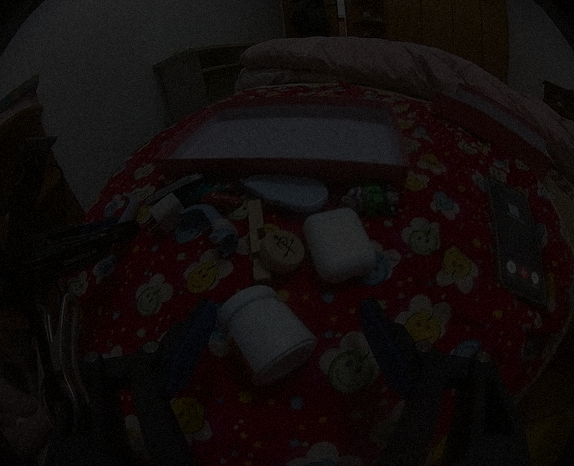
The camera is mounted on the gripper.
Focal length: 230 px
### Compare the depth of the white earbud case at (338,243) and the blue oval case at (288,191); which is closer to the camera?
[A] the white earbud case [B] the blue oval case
A

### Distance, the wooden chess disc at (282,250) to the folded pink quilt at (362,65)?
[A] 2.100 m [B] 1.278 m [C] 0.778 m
C

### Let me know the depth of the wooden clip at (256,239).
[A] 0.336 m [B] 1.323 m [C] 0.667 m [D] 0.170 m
D

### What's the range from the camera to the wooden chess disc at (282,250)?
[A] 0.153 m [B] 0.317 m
A

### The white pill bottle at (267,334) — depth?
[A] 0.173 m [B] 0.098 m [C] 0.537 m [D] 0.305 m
B

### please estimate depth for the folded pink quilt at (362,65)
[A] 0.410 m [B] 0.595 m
B

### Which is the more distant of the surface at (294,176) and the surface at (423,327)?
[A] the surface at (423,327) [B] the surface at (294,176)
B

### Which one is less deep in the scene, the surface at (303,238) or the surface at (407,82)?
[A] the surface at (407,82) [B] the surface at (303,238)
B

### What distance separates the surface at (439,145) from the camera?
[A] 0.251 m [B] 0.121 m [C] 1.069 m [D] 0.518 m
A

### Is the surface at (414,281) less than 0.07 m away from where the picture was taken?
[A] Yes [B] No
B

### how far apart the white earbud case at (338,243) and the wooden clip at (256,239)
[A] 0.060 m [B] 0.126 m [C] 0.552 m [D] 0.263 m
A

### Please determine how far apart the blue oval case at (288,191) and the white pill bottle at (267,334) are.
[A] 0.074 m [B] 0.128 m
B

